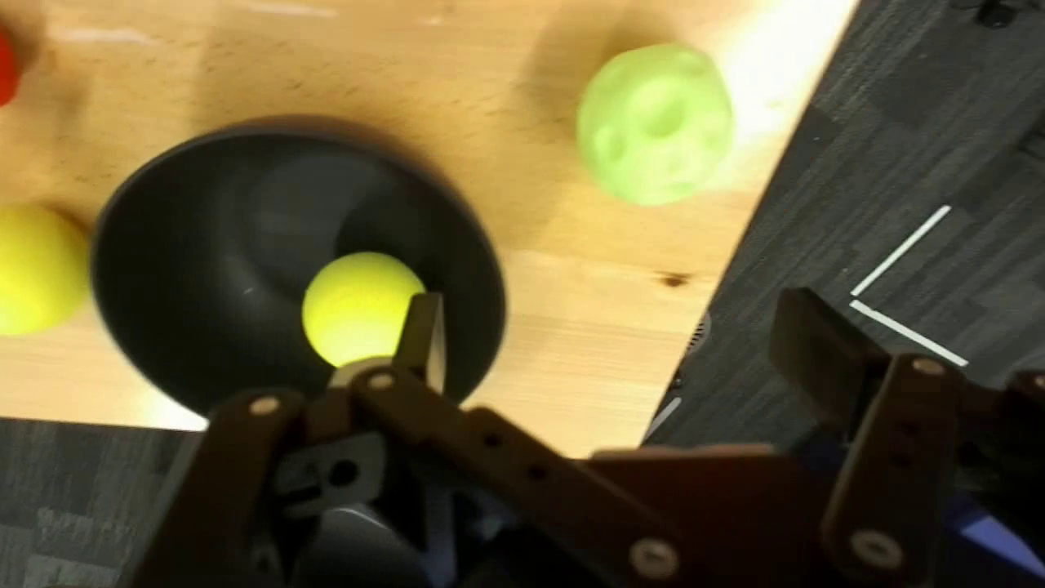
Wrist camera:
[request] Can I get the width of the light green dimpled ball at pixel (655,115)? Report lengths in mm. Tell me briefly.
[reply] roughly 64 millimeters
